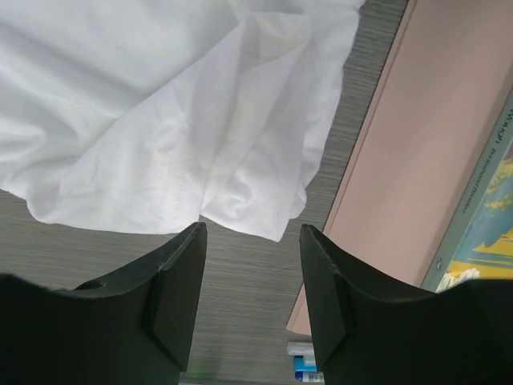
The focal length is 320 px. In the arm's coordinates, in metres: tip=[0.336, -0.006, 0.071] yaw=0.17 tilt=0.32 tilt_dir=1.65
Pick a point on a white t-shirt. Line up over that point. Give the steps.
White t-shirt: at (240, 176)
Where the gripper would land: (250, 186)
Offset right in the image ≈ -0.006 m
Offset up in the image ≈ 0.005 m
Image right, in the arm's axes = (cos(yaw), sin(yaw)) = (cos(0.17), sin(0.17)) = (0.986, 0.169)
Image up, in the arm's axes = (-sin(yaw), cos(yaw)) = (-0.169, 0.986)
Move = offset right · image right + offset up · image up = -0.006 · (0.986, 0.169) + 0.005 · (-0.169, 0.986) = (-0.007, 0.004) m
Goal = tip + move = (0.336, -0.006) + (-0.007, 0.004) = (0.329, -0.002) m
Length of the move = √((-0.007)² + 0.004²) = 0.008 m
Lined up to begin with (within 0.02 m)? 0.008 < 0.02, so yes
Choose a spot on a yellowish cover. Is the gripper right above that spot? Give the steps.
Yellowish cover: at (489, 216)
Where the gripper would land: (250, 186)
Offset right in the image ≈ 0.144 m
Offset up in the image ≈ -0.017 m
Image right, in the arm's axes = (cos(yaw), sin(yaw)) = (cos(0.17), sin(0.17)) = (0.986, 0.169)
Image up, in the arm's axes = (-sin(yaw), cos(yaw)) = (-0.169, 0.986)
Move = offset right · image right + offset up · image up = 0.144 · (0.986, 0.169) + (-0.017) · (-0.169, 0.986) = (0.145, 0.008) m
Goal = tip + move = (0.336, -0.006) + (0.145, 0.008) = (0.481, 0.002) m
Length of the move = √(0.145² + 0.008²) = 0.145 m
Lined up (within 0.02 m)? 0.145 ≥ 0.02, so no
